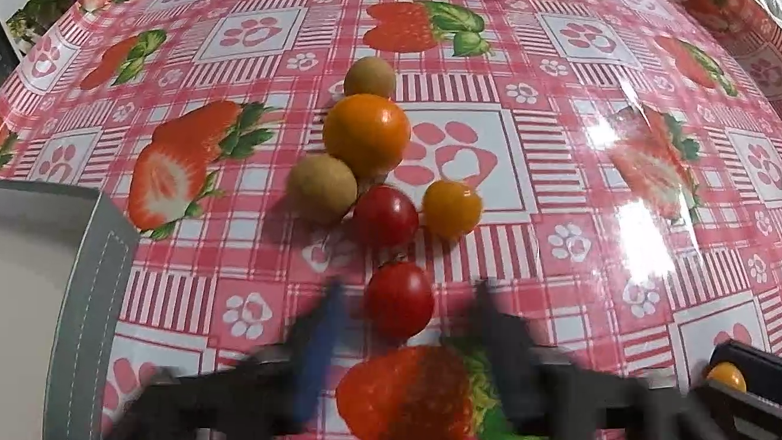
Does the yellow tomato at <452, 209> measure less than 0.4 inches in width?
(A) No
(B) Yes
A
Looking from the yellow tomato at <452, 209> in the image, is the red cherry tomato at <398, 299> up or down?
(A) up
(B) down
B
